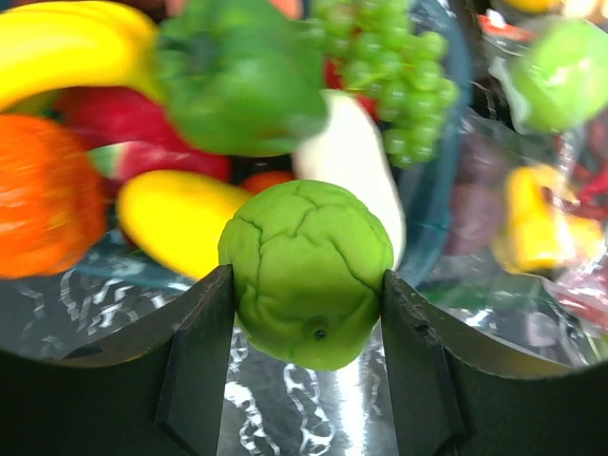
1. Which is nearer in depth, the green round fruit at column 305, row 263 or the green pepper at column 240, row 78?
green round fruit
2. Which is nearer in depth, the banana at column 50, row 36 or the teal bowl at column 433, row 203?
banana
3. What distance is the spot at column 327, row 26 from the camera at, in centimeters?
26.5
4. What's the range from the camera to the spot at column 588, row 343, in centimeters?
29.6
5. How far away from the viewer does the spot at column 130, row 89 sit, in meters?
0.250
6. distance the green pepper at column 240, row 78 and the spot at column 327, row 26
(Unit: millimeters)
117
